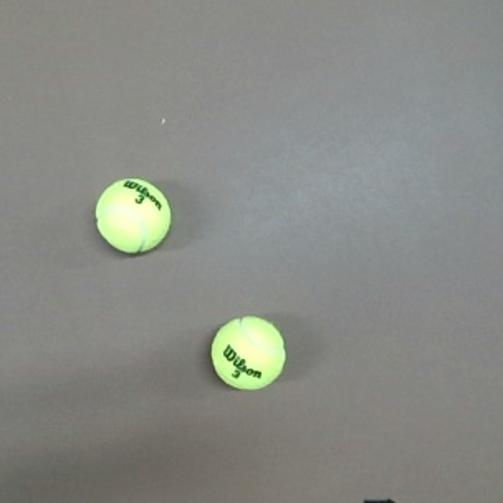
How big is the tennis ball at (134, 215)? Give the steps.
Physical size ≈ 6.7 cm
Edge pixels: (96, 215), (171, 215)
Size in the image = 171 - 96 = 75 px
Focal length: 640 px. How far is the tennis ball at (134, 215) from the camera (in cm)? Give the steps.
Depth = focal length * physical size / size in the image = 640 * 6.7 / 75 = 57.2 cm
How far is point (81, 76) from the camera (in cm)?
62.9
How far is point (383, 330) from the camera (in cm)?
62.5
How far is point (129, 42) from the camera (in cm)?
62.6
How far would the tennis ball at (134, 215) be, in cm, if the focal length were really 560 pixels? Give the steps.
Depth = focal length * physical size / size in the image = 560 * 6.7 / 75 = 50.0 cm
